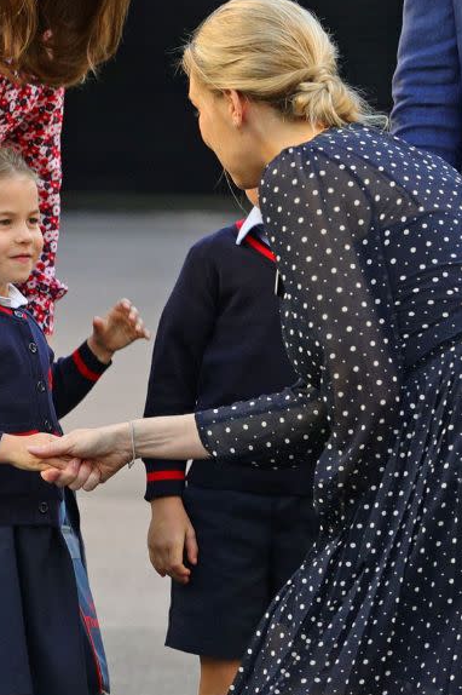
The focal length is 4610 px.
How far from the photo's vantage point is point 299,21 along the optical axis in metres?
7.50

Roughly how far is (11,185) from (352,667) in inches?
51.4

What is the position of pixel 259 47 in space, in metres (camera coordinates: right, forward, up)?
(0.05, 7.35, 0.48)

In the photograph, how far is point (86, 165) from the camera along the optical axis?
3945 cm

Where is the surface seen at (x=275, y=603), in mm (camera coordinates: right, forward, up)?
(69, 7231, -401)

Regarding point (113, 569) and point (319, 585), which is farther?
point (113, 569)

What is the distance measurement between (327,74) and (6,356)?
763mm

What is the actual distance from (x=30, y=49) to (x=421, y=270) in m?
1.41

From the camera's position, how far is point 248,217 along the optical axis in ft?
27.5

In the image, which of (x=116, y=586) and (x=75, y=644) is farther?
(x=116, y=586)

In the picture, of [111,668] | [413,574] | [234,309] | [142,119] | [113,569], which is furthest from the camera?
[142,119]

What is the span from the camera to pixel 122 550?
15186 mm

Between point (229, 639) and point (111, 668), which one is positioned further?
point (111, 668)

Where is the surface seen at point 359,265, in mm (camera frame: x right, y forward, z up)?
(193, 6904, 122)

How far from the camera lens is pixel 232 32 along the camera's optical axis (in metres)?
7.39

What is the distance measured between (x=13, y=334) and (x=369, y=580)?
42.2 inches

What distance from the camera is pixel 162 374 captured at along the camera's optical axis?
8244 millimetres

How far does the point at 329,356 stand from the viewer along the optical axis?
22.6 feet

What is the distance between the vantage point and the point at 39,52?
8261 millimetres

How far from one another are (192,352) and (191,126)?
30.7m

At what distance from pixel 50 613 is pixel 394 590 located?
2.98ft

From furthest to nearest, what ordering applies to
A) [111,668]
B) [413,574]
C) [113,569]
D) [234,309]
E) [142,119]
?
[142,119], [113,569], [111,668], [234,309], [413,574]

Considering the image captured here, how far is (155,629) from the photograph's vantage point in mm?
13161
